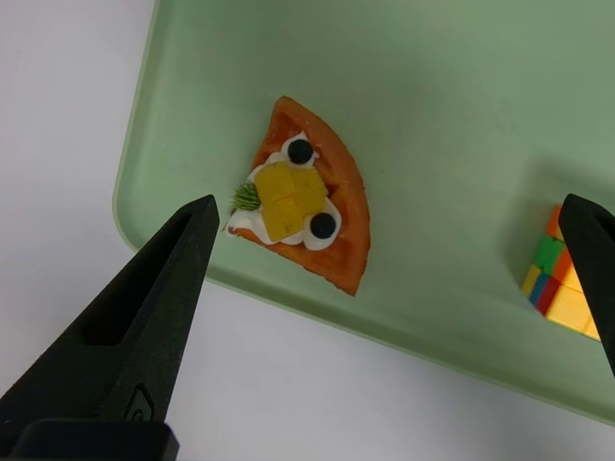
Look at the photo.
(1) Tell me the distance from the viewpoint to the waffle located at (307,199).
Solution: Seen from the camera, the waffle located at (307,199) lies at a depth of 0.221 metres.
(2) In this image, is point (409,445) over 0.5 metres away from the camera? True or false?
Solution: False
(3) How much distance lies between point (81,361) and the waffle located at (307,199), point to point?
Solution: The distance of point (81,361) from the waffle located at (307,199) is about 0.157 metres.
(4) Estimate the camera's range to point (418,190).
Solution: The range from the camera to point (418,190) is 0.259 metres.
